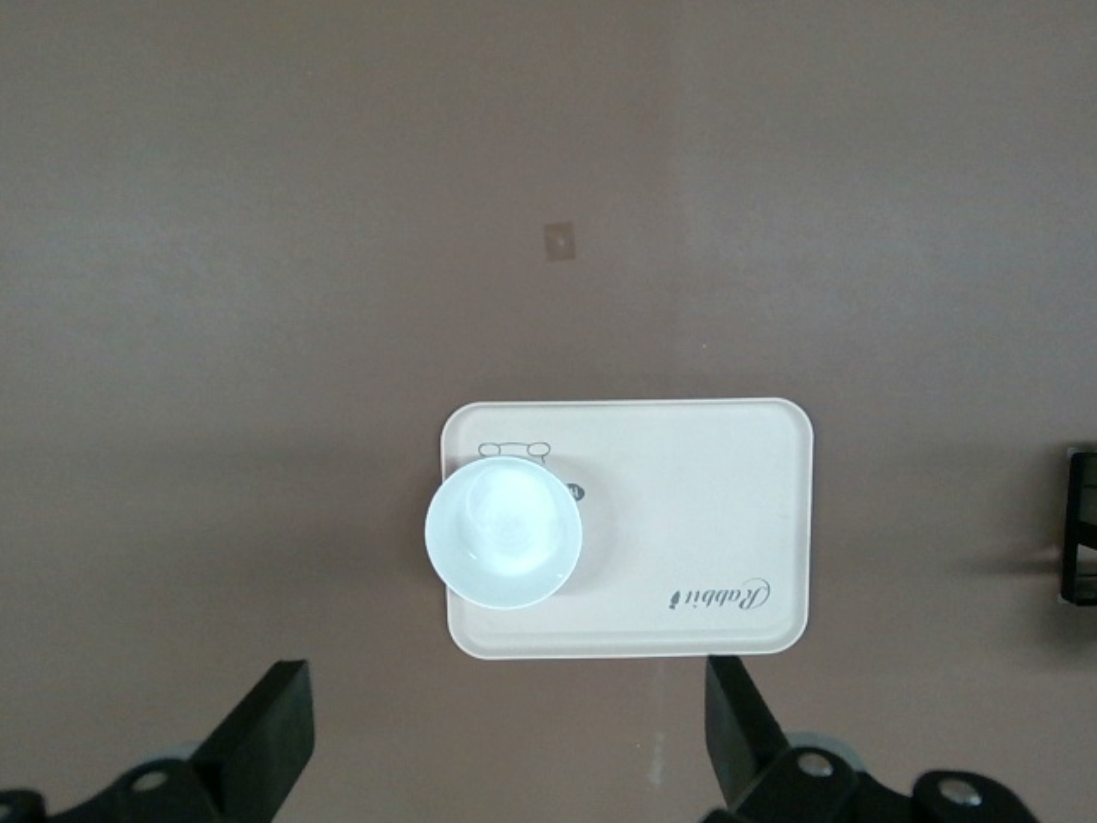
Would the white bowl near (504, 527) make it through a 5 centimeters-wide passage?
no
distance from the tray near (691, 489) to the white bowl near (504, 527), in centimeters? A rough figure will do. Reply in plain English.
Close to 16 centimeters.
